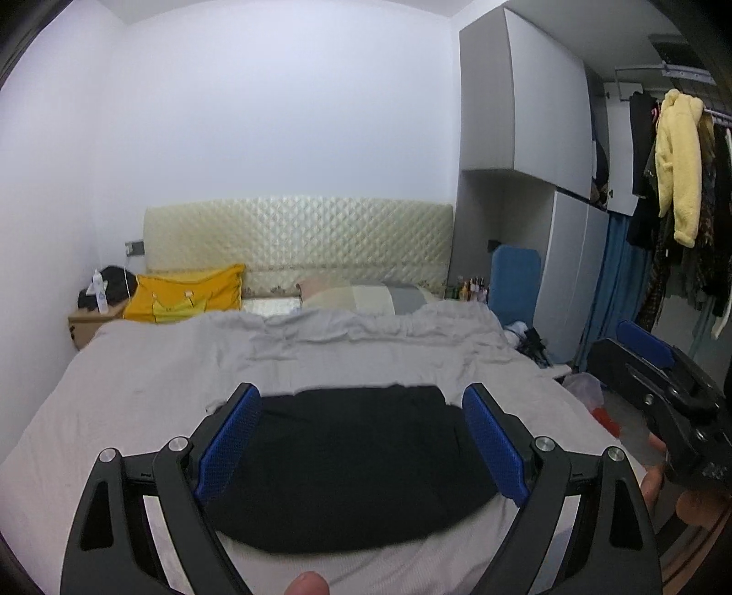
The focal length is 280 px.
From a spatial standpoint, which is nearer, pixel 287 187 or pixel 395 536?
pixel 395 536

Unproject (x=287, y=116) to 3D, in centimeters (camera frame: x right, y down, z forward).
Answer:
(-39.4, -103.1, 121.5)

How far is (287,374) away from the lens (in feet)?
2.69

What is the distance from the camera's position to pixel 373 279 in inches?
61.05

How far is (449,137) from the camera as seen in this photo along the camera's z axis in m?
1.44

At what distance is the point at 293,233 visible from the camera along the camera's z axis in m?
1.39

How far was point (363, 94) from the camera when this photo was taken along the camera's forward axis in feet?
4.09

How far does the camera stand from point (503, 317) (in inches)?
53.01

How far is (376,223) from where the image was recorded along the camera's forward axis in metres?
1.46

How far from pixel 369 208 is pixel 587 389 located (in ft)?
5.75

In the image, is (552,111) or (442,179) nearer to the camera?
(552,111)

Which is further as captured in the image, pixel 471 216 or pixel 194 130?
pixel 471 216

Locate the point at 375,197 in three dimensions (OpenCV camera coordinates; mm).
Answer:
(79, -624, 1480)

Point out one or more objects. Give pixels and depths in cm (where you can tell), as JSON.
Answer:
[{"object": "black garment", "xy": [352, 462], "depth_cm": 38.6}, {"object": "yellow fleece jacket", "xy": [680, 160]}, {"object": "bed", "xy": [115, 389]}, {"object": "grey wardrobe", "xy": [545, 115], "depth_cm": 95.6}, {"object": "cream quilted headboard", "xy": [298, 238], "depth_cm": 140.5}, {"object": "wrinkled light-grey duvet", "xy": [348, 353], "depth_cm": 95.4}]

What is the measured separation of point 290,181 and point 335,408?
126.0 centimetres

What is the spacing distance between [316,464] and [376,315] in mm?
804

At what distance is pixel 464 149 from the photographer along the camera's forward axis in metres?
1.38

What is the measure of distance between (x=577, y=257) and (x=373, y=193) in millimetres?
1321
